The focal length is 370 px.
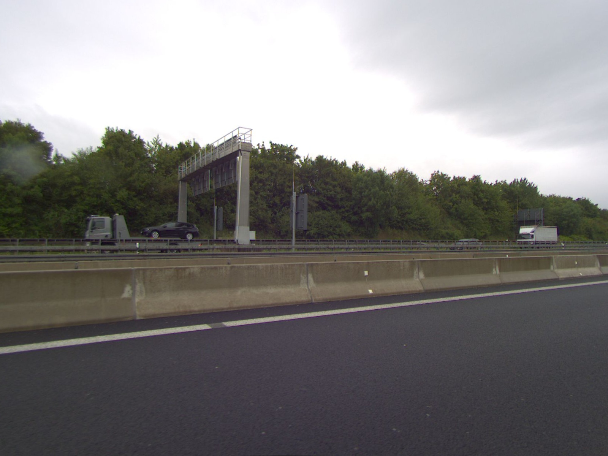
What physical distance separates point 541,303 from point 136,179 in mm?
39750

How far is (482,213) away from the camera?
257 feet

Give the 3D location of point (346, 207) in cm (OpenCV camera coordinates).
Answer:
(642, -304, 5742)

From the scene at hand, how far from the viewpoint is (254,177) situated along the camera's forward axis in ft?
170

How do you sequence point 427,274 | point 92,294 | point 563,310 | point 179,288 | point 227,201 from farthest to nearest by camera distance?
point 227,201 → point 427,274 → point 563,310 → point 179,288 → point 92,294

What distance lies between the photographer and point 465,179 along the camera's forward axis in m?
81.5

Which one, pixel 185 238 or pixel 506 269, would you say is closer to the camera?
pixel 506 269

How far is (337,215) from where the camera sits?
2148 inches

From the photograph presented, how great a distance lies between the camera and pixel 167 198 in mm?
41698

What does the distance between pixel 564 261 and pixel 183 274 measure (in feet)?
46.8

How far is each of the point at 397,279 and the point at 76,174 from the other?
3682cm

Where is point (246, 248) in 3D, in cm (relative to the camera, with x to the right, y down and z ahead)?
(-391, 136, 2519)

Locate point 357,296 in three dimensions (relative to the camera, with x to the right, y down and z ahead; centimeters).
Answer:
(121, 149, 860)

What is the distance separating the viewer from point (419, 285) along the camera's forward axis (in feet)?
32.3

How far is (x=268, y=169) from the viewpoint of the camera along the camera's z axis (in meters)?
51.8

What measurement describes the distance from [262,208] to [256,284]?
41.5 m

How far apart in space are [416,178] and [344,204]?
30748 mm

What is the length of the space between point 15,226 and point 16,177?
454 cm

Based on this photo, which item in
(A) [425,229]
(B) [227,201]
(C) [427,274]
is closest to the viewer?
(C) [427,274]

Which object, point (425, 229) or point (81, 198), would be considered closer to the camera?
point (81, 198)

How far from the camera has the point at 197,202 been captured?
1764 inches

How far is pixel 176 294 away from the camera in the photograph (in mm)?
6525
